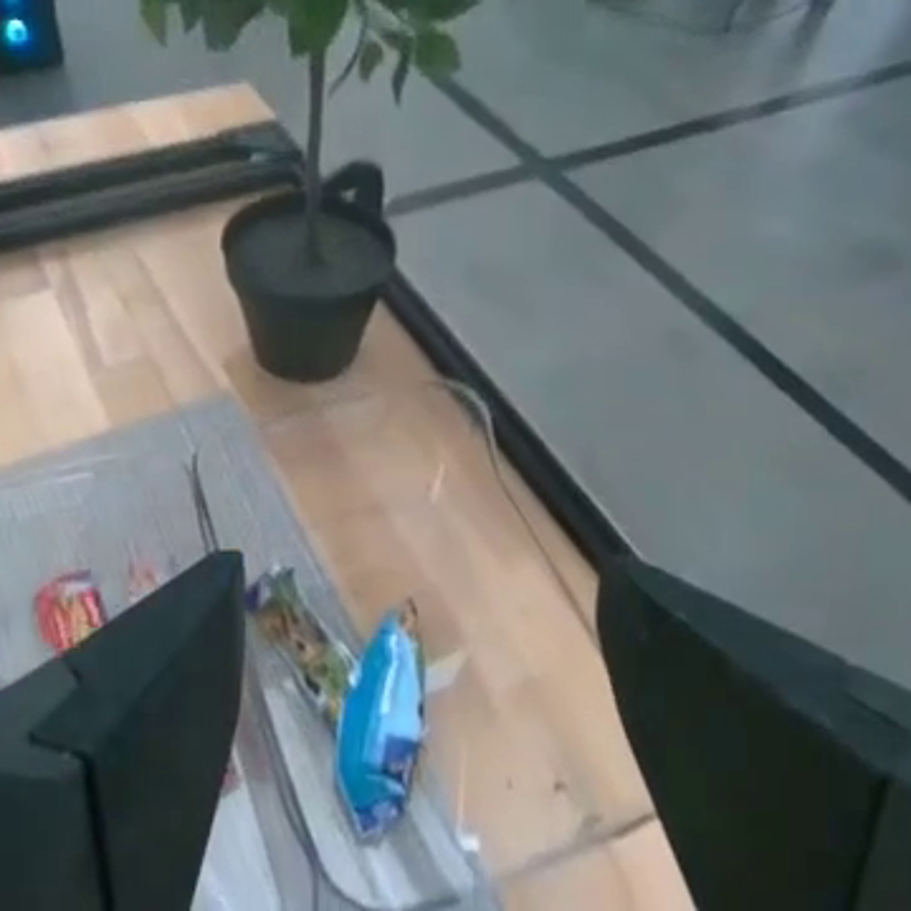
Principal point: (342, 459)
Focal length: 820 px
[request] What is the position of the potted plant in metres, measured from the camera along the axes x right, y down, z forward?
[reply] (-0.021, -0.116, 0.563)
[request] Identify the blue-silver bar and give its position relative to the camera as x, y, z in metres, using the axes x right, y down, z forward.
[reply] (0.021, 0.140, 0.422)
